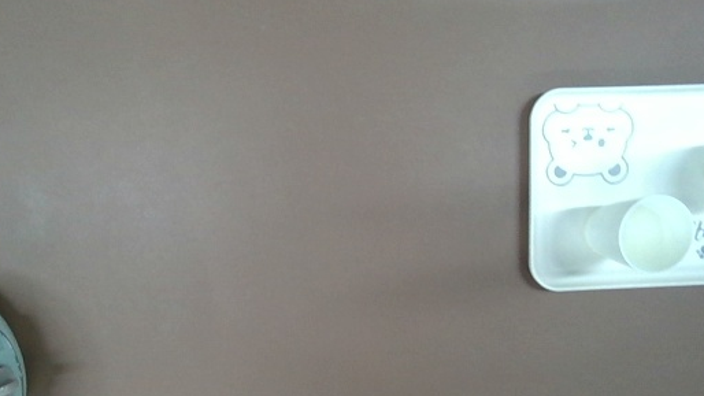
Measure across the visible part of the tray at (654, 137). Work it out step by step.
Physical size ≈ 22.3 cm
Edges: (637, 87), (637, 287)
Size in the image = 287 − 87 = 200 px
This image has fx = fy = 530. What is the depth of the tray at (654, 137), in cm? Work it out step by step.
Depth = focal length × physical size ÷ size in the image = 530 × 22.3 ÷ 200 = 59.1 cm
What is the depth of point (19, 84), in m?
0.564
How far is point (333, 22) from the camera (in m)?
0.567
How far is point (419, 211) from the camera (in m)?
0.590
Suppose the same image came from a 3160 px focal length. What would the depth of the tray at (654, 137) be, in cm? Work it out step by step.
Depth = focal length × physical size ÷ size in the image = 3160 × 22.3 ÷ 200 = 352.3 cm
